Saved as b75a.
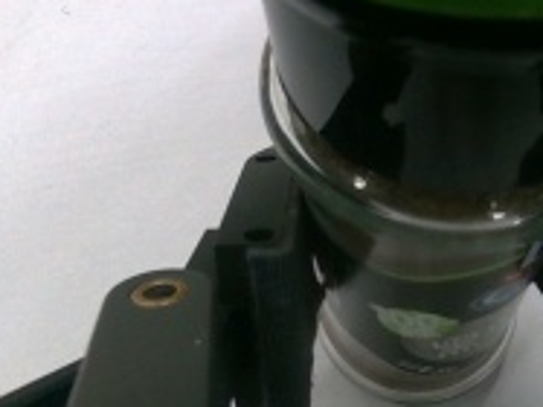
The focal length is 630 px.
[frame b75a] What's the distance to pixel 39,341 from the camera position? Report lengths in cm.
It's about 14.5cm away.
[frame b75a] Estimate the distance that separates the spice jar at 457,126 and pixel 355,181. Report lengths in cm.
I'd say 1.4cm.
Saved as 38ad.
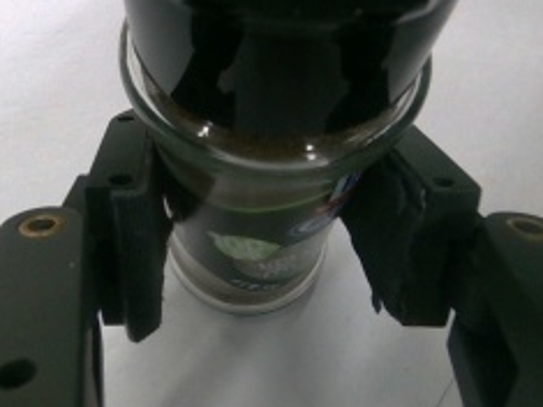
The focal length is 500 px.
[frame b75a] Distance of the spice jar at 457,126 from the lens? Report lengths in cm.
Somewhere near 4.5cm.
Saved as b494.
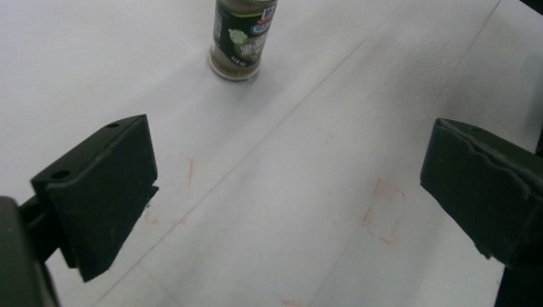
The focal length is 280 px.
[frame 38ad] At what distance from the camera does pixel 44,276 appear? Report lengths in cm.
I'd say 4.4cm.
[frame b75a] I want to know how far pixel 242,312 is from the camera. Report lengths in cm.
Close to 6.6cm.
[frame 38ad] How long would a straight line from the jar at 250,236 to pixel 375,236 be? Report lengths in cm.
I get 1.9cm.
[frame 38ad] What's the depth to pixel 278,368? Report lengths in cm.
About 12.5cm.
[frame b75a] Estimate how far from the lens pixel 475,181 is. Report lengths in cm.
Roughly 5.1cm from the viewpoint.
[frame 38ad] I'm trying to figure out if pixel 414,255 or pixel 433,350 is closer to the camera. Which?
Pixel 414,255, it seems.
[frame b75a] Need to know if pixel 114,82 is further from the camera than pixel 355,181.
Yes
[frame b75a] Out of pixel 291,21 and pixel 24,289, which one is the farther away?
The farther one is pixel 24,289.
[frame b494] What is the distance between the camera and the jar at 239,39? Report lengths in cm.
I'd say 17.9cm.
